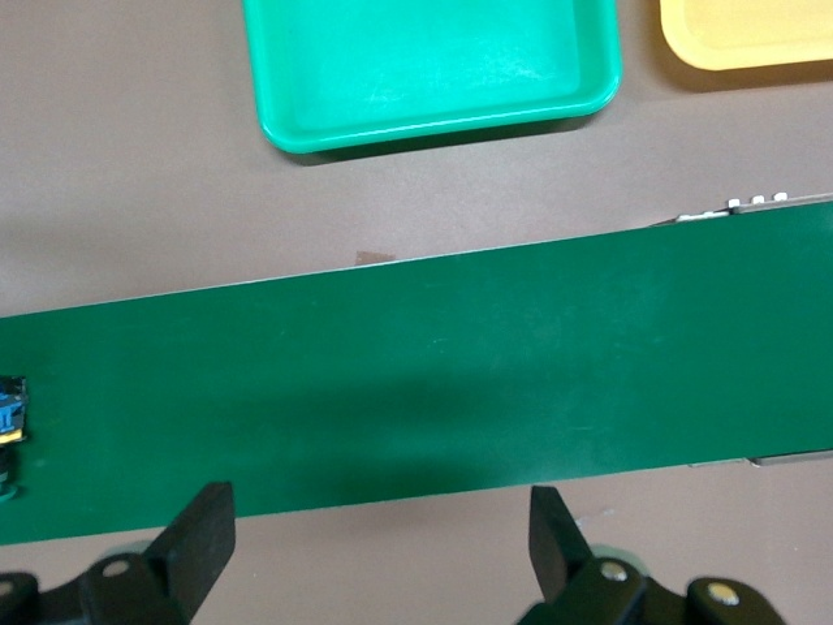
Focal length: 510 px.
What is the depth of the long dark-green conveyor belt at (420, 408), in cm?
31.9
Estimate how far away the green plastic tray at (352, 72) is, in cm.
35.3
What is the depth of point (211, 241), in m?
0.384
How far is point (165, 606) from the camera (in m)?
0.089
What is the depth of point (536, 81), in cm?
36.5
